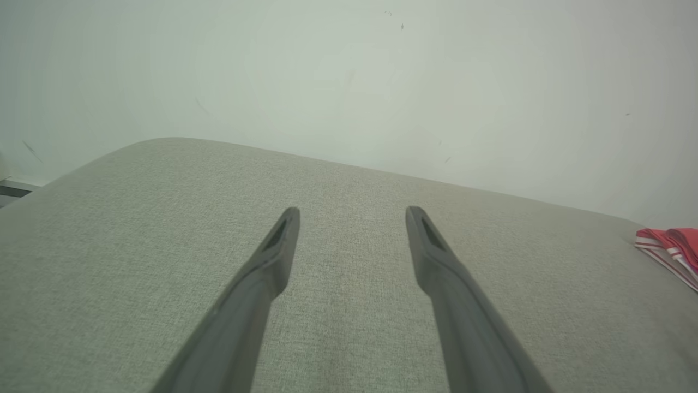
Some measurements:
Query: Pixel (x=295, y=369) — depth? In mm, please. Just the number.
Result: 169
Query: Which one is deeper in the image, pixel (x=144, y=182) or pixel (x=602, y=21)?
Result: pixel (x=602, y=21)
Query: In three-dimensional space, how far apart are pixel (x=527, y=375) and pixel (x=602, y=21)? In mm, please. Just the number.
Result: 746
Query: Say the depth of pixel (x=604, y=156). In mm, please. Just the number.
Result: 620
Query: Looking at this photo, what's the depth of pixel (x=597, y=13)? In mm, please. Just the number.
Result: 473
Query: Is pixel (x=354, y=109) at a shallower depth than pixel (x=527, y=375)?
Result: No
